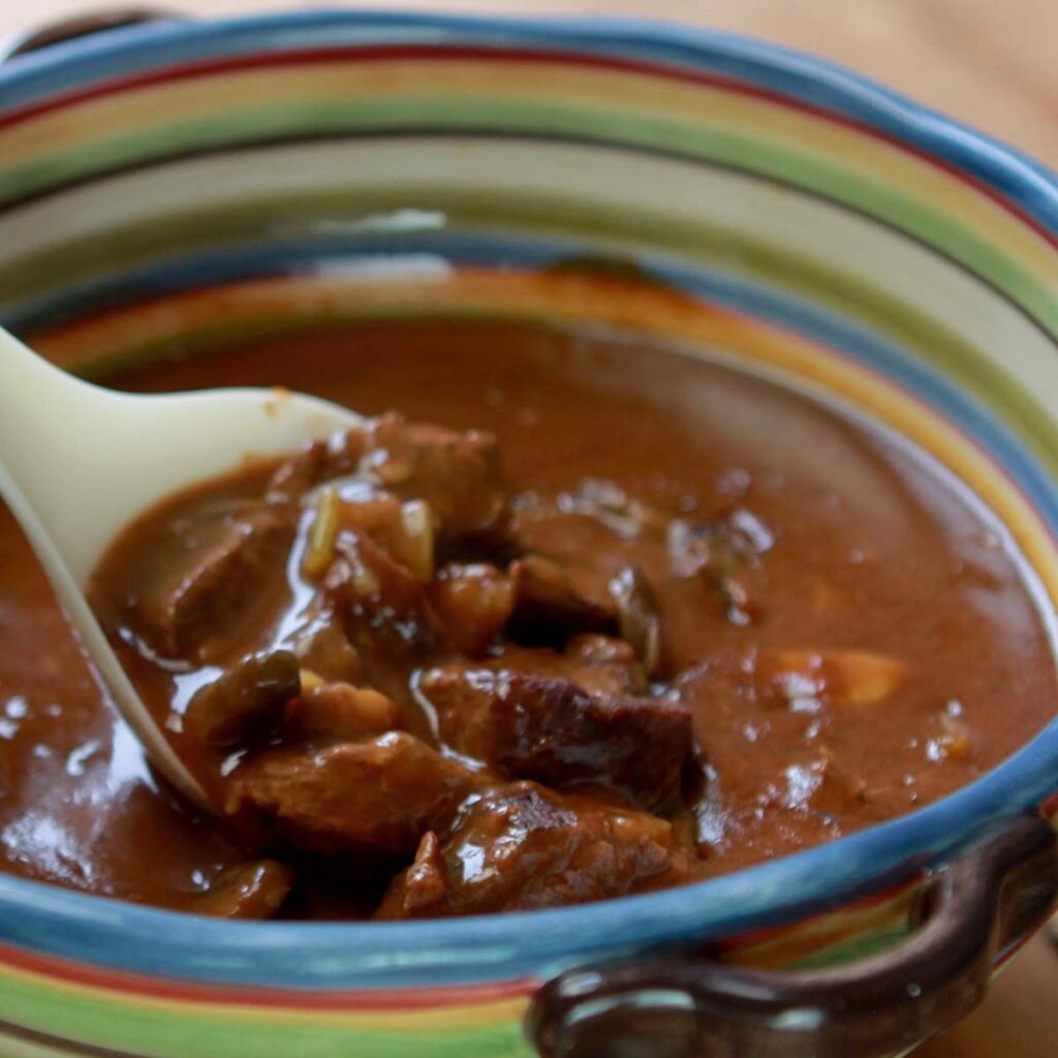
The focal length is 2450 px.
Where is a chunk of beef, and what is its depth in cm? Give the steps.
Location: (535, 858)
Edge pixels: (393, 883), (672, 839)
Apparent size = sqrt((672 - 393)**2 + (883 - 839)**2) = 282 px
Actual size ~ 3.7 cm
Depth = focal length * actual size / apparent size = 2450 * 3.7 / 282 = 32.1 cm
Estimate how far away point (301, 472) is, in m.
0.38
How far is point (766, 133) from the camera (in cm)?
42.3
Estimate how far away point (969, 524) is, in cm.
40.1
